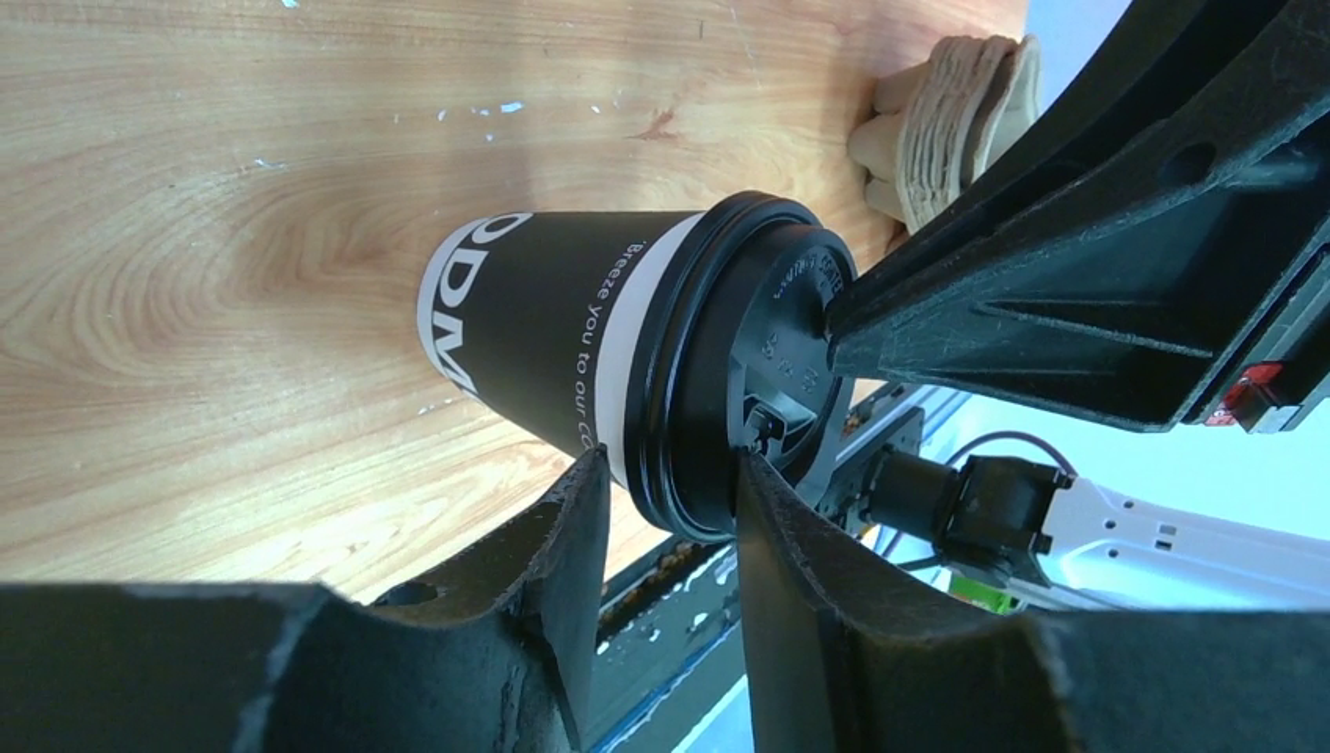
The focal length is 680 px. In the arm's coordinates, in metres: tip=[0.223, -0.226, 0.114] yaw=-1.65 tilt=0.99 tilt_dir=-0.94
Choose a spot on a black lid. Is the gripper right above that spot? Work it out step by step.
Black lid: pixel (753, 377)
Where the gripper would land: (670, 462)
Offset right in the image ≈ 0.016 m
Offset up in the image ≈ 0.018 m
Image right, in the arm's axes = (cos(yaw), sin(yaw)) = (cos(-1.65), sin(-1.65)) = (-0.079, -0.997)
Image up, in the arm's axes = (-sin(yaw), cos(yaw)) = (0.997, -0.079)
Move = offset right × image right + offset up × image up = 0.016 × (-0.079, -0.997) + 0.018 × (0.997, -0.079) = (0.017, -0.017) m
New position = tip + move = (0.223, -0.226) + (0.017, -0.017) = (0.240, -0.243) m
Distance to move = √(0.017² + (-0.017)²) = 0.024 m
Lined up (within 0.02 m)? 0.024 ≥ 0.02, so no
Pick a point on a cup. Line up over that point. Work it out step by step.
Cup: pixel (549, 338)
Where the gripper would land: (670, 462)
Offset right in the image ≈ -0.001 m
Offset up in the image ≈ 0.022 m
Image right, in the arm's axes = (cos(yaw), sin(yaw)) = (cos(-1.65), sin(-1.65)) = (-0.079, -0.997)
Image up, in the arm's axes = (-sin(yaw), cos(yaw)) = (0.997, -0.079)
Move = offset right × image right + offset up × image up = -0.001 × (-0.079, -0.997) + 0.022 × (0.997, -0.079) = (0.022, -0.001) m
New position = tip + move = (0.223, -0.226) + (0.022, -0.001) = (0.245, -0.227) m
Distance to move = √(0.022² + (-0.001)²) = 0.022 m
Lined up before moving (within 0.02 m)? 0.022 ≥ 0.02, so no
